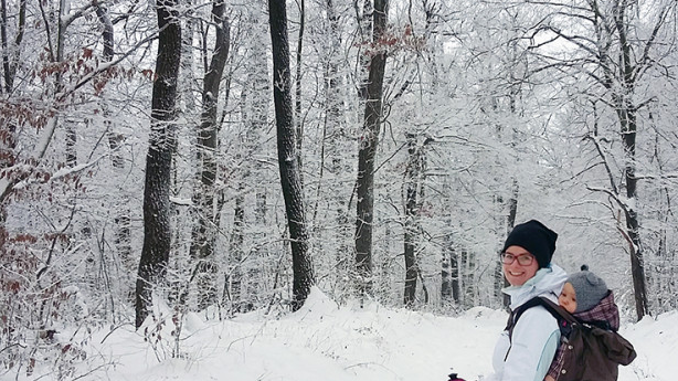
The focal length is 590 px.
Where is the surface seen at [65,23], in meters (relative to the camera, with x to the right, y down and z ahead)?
(-3.25, -1.97, 7.32)

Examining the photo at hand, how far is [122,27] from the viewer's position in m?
11.5

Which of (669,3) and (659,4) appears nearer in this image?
(669,3)

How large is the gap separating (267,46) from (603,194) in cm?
1260

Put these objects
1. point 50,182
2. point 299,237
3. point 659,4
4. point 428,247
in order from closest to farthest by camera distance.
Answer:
point 50,182, point 299,237, point 659,4, point 428,247

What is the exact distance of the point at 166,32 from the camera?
8.98 m

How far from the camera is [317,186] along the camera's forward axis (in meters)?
17.9

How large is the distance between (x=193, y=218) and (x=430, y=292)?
84.5ft

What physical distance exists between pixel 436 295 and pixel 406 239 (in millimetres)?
18908

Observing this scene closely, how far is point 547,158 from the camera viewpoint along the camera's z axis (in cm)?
2236

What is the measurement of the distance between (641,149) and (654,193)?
6513mm

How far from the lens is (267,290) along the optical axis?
16825mm

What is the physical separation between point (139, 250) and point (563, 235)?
64.4ft

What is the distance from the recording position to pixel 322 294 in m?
10.9

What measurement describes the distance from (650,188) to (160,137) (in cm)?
2225

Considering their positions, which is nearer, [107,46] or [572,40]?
[107,46]

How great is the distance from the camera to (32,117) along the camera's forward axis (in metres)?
6.99

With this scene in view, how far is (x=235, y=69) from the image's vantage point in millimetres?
19155

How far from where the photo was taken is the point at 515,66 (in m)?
16.9

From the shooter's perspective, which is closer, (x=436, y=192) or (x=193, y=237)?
(x=193, y=237)

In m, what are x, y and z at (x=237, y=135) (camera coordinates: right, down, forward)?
(-3.17, -1.70, 18.90)

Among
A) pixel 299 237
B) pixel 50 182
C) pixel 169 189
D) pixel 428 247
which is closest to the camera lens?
pixel 50 182

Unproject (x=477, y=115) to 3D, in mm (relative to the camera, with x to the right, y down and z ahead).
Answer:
(4505, -2407, 19287)
